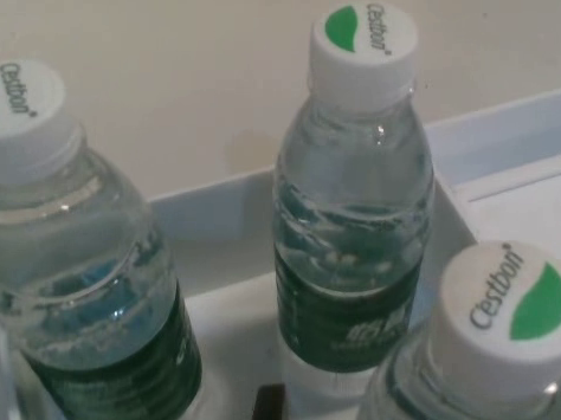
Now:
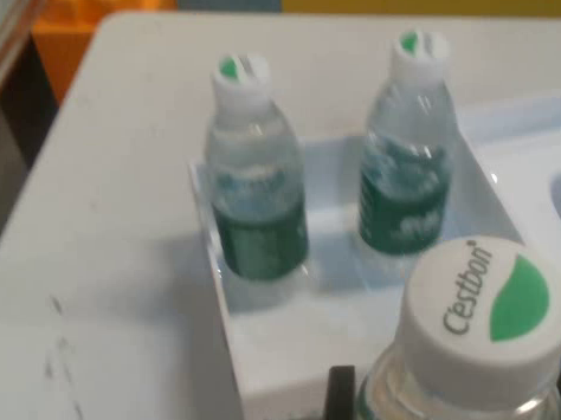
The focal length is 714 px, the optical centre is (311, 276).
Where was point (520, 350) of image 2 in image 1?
moved
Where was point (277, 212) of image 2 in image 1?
[129, 342]
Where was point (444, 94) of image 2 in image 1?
[409, 117]
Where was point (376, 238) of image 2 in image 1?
[309, 349]
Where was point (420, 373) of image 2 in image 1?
moved
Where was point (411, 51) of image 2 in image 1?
[348, 46]
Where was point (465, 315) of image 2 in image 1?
moved
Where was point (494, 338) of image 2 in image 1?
moved
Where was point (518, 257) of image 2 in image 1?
moved
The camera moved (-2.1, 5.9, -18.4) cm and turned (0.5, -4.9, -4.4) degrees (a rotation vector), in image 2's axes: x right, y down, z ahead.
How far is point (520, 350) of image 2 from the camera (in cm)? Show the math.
In image 1: it moved, so can't triangulate
Depth by eye ≈ 13.6 cm
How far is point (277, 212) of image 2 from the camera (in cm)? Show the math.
In image 1: (129, 342)
Lens distortion: small
Without the rotation = (129, 342) rotated by (-0.5, 4.9, 4.4) degrees = (188, 335)
Disparity in y = 335 − 212 = 123 px
Pixels from centre = 335 − 276 = 59 px
Depth = (focal length × move down − pixels from centre × move ahead) ÷ disparity = (714 × 5.9 − 59 × (-18.4)) ÷ 123 = (4212.6 − (-1085.6)) ÷ 123 = 5298.2 ÷ 123 = 43.1 cm
